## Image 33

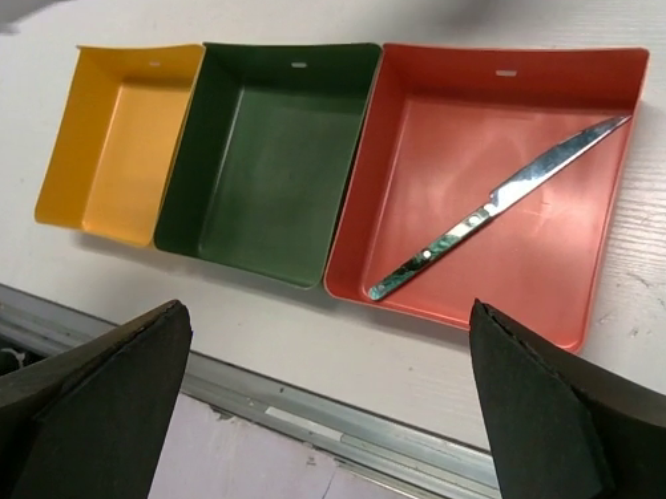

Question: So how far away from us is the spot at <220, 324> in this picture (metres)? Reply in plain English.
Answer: Measured from the camera, the spot at <220, 324> is 0.499 metres away.

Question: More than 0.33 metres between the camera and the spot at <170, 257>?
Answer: yes

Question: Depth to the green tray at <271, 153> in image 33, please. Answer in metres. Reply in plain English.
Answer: The depth of the green tray at <271, 153> in image 33 is 0.508 metres.

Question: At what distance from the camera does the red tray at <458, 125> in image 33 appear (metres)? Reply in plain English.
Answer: The range from the camera to the red tray at <458, 125> in image 33 is 0.425 metres.

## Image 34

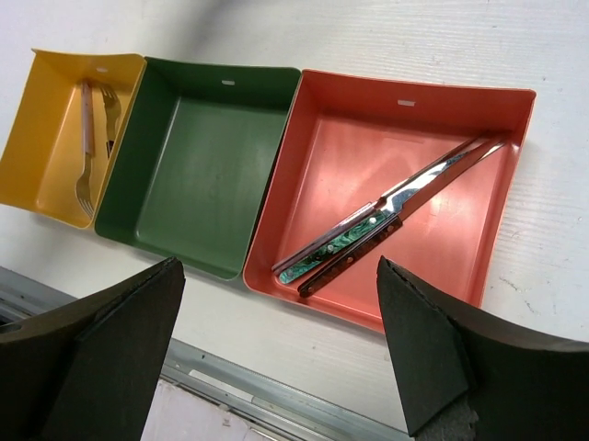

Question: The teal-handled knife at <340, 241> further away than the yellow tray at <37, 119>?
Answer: no

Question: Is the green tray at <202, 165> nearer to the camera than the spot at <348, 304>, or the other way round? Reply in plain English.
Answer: Looking at the spot at <348, 304> and the green tray at <202, 165>, what sits nearer the lens is the spot at <348, 304>.

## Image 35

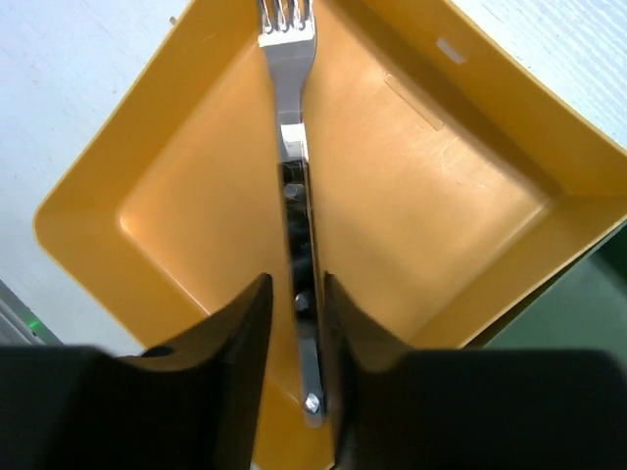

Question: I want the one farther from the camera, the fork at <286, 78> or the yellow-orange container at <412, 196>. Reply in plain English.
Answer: Of the pair the fork at <286, 78> and the yellow-orange container at <412, 196>, the one farther out is the yellow-orange container.

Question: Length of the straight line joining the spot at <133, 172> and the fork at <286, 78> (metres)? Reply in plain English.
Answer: The fork at <286, 78> lies at a distance from the spot at <133, 172> of about 0.112 metres.

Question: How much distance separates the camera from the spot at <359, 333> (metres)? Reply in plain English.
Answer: Seen from the camera, the spot at <359, 333> lies at a depth of 0.089 metres.

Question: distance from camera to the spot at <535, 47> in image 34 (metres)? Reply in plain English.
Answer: The spot at <535, 47> in image 34 sits 0.317 metres from the camera.

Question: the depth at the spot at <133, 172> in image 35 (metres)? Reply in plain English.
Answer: From where the picture was taken, the spot at <133, 172> in image 35 is about 0.216 metres away.

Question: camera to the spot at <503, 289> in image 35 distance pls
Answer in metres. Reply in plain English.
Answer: The camera sees the spot at <503, 289> in image 35 at a depth of 0.171 metres.

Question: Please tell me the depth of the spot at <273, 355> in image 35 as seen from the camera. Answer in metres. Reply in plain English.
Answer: The camera is separated from the spot at <273, 355> in image 35 by 0.229 metres.

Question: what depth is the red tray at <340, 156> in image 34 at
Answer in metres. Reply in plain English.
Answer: The red tray at <340, 156> in image 34 has a depth from the camera of 0.358 metres.

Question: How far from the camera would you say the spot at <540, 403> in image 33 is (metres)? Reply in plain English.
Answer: Relative to the camera, the spot at <540, 403> in image 33 sits at a depth of 0.093 metres.

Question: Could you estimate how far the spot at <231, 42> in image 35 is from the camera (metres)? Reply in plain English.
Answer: From where the picture was taken, the spot at <231, 42> in image 35 is about 0.195 metres away.

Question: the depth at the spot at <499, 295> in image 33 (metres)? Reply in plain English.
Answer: The range from the camera to the spot at <499, 295> in image 33 is 0.385 metres.

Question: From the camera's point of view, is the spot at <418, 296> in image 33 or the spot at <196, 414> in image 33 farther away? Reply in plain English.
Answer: Checking the spot at <196, 414> in image 33 against the spot at <418, 296> in image 33, the farther from the camera turns out to be the spot at <196, 414> in image 33.

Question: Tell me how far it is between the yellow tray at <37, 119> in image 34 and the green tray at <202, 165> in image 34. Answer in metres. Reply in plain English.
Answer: Going straight from the yellow tray at <37, 119> in image 34 to the green tray at <202, 165> in image 34 covers 0.250 metres.

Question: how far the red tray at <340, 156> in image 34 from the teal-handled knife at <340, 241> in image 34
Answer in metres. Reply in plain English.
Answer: The distance from the red tray at <340, 156> in image 34 to the teal-handled knife at <340, 241> in image 34 is 0.086 metres.

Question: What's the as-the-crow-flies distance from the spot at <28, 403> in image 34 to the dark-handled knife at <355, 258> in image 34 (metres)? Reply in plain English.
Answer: Measured point to point, the spot at <28, 403> in image 34 and the dark-handled knife at <355, 258> in image 34 are 0.288 metres apart.

